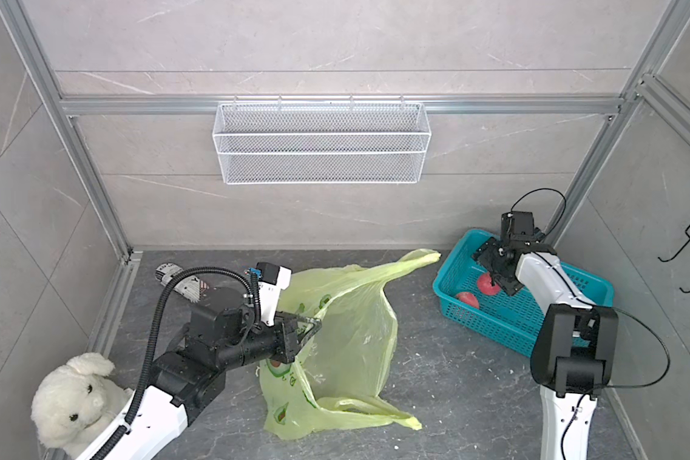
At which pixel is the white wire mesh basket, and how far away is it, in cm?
(255, 147), 90.1 cm
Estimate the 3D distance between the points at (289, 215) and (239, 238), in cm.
16.9
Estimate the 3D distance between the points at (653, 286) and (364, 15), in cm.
79.7
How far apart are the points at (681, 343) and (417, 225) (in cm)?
62.3
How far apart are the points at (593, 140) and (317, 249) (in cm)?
70.6
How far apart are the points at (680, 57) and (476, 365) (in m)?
0.707
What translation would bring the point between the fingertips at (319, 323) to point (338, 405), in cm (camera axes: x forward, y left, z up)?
0.6, -3.1, -13.7
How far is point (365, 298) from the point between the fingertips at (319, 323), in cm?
16.0
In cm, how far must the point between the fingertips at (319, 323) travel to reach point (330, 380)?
24.4
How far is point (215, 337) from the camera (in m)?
0.563
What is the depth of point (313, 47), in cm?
85.4
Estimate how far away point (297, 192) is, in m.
1.126
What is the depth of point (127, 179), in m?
1.096
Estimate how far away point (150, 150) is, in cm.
103.1
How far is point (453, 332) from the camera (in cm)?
105.8
